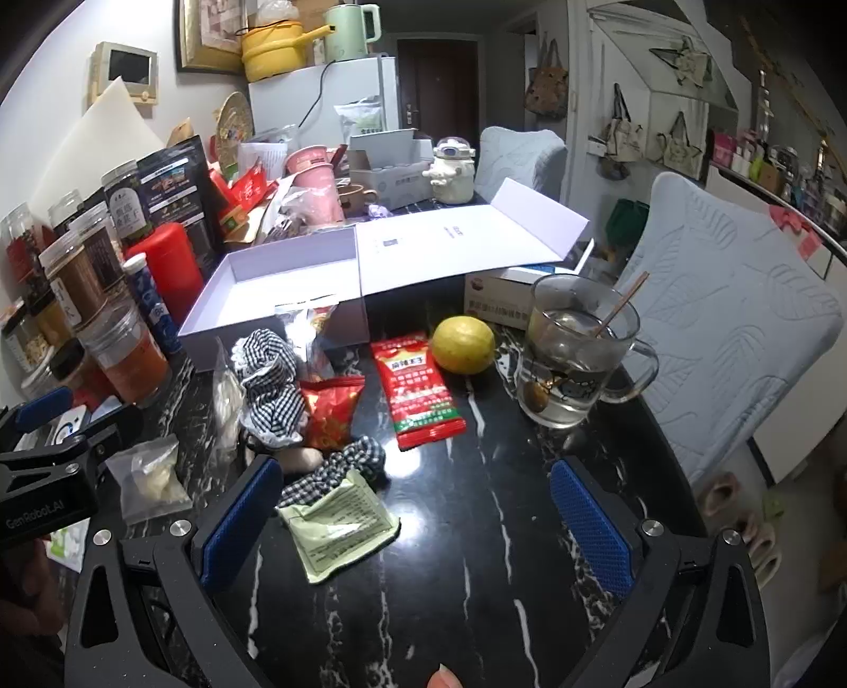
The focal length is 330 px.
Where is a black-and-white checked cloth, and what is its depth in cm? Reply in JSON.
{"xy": [263, 356], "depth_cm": 24.5}
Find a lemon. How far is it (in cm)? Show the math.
Pixel: (463, 340)
Edges: (431, 345), (494, 345)
Size in pixels = 494 - 431 = 63 px
Real size ~ 5.8 cm
Depth = focal length * real size / size in pixels = 330 * 5.8 / 63 = 30.4 cm
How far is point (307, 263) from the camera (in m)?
0.496
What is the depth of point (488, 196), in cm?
79.7
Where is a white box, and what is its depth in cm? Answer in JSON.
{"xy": [524, 228], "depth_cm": 39.5}
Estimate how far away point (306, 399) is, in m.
0.244
